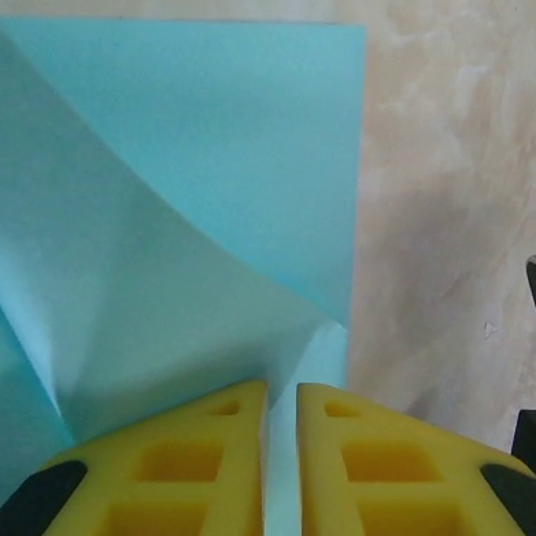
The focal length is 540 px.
**From the gripper's perspective, how far above or below its aim is the paper near <144, 296>?**
Up: 3.1 cm

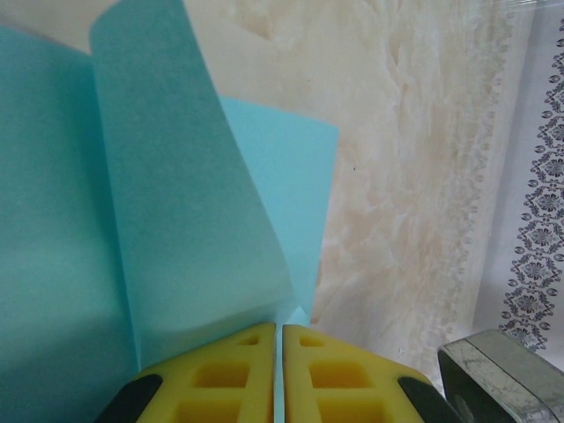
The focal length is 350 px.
**From the gripper's perspective, how far above or below its aim is the paper near <214, 204>?**
Up: 4.5 cm

